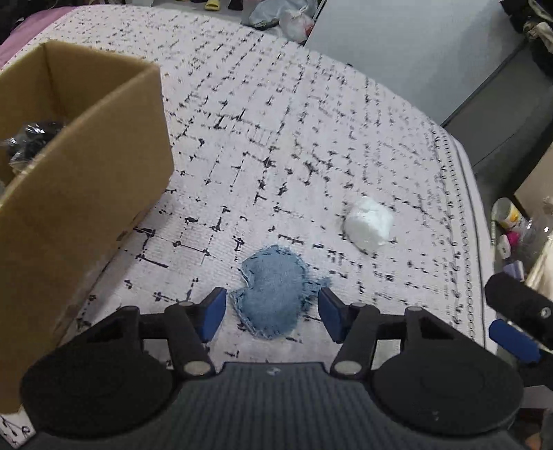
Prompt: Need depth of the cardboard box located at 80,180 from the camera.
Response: 8.1 centimeters.

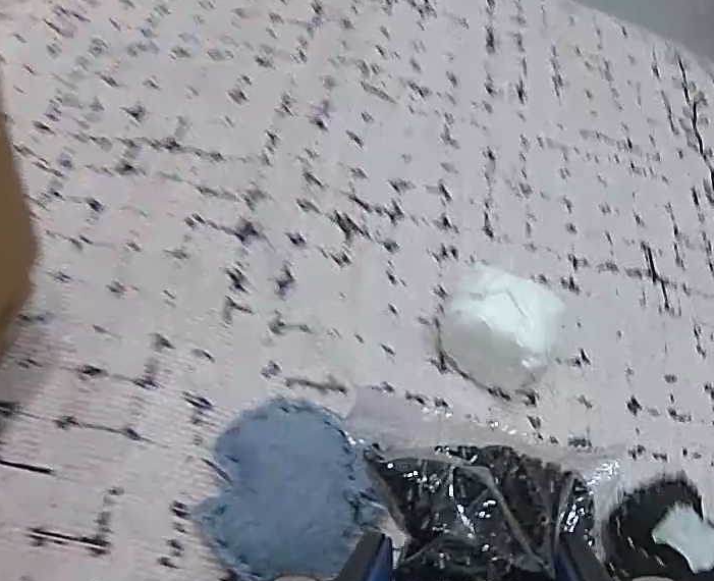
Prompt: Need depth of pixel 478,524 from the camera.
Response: 13.6 centimeters.

